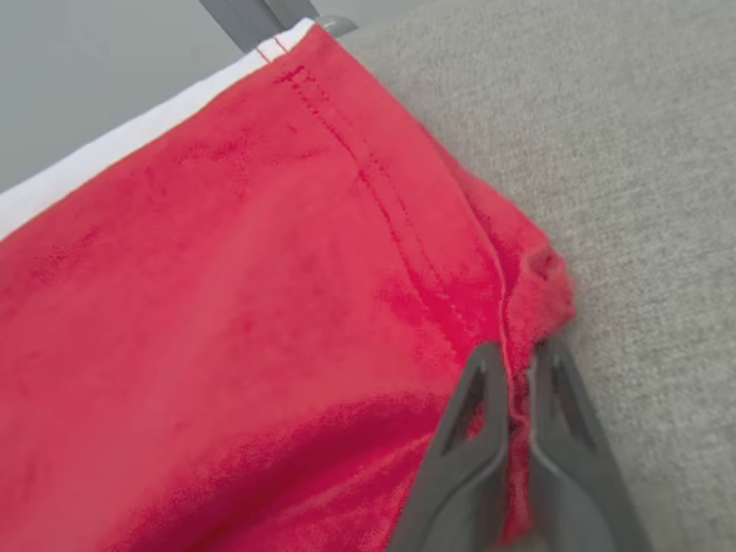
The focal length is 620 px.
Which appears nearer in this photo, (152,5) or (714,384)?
(714,384)

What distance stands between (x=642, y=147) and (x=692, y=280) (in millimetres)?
33

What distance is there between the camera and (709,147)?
0.10 metres

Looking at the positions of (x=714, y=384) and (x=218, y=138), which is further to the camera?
(x=218, y=138)

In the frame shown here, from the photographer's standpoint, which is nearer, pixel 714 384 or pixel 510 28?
pixel 714 384

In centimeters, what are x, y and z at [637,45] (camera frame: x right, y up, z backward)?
(5.8, 5.0, -12.6)

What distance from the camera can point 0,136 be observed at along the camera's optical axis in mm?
650

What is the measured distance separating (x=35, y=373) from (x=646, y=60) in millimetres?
163

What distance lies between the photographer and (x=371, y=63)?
183 millimetres

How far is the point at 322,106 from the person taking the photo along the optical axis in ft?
0.55

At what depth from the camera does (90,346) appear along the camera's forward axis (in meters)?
0.17

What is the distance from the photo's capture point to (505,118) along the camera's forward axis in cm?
13.7

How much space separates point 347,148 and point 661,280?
9.0 centimetres

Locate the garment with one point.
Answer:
(146, 366)

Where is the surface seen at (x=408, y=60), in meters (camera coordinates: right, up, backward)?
(0.011, 0.059, -0.173)

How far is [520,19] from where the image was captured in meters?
0.16

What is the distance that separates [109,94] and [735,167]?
587 millimetres

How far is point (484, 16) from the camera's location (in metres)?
0.17
